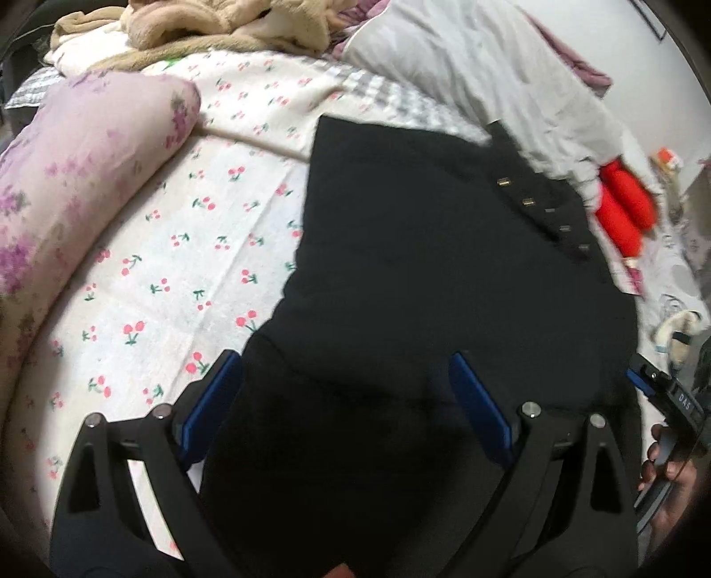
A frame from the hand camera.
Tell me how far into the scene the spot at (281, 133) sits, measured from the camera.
Approximately 208 mm
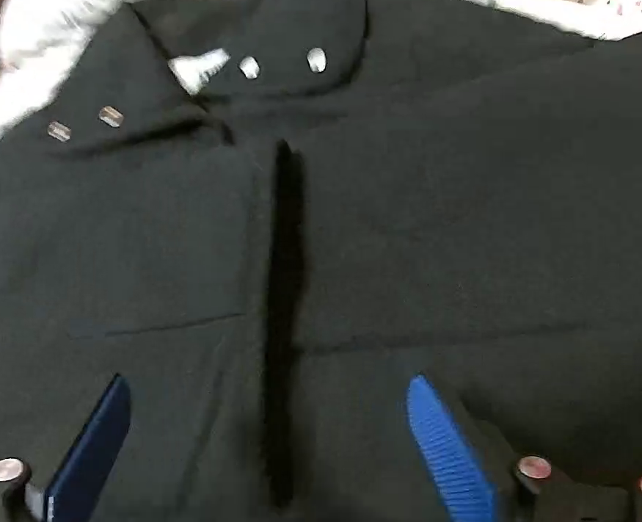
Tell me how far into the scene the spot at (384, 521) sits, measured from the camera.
Approximately 132 mm
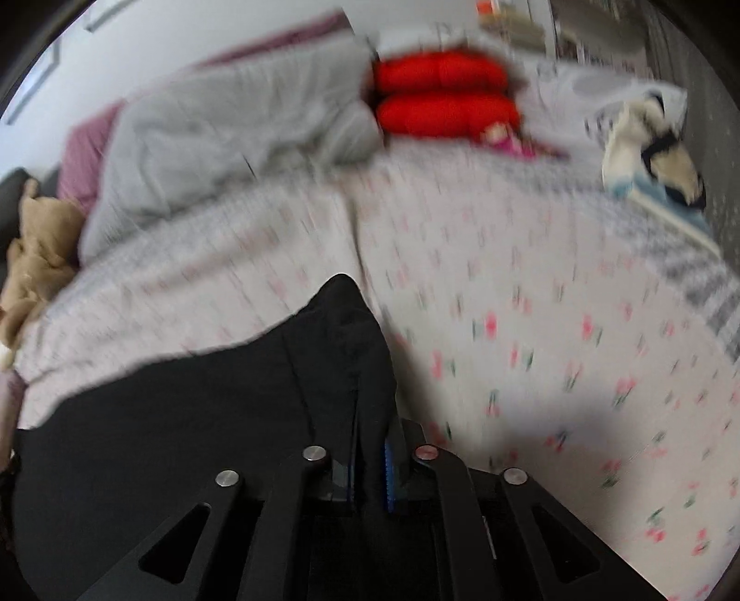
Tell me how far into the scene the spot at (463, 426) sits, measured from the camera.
Approximately 136 mm
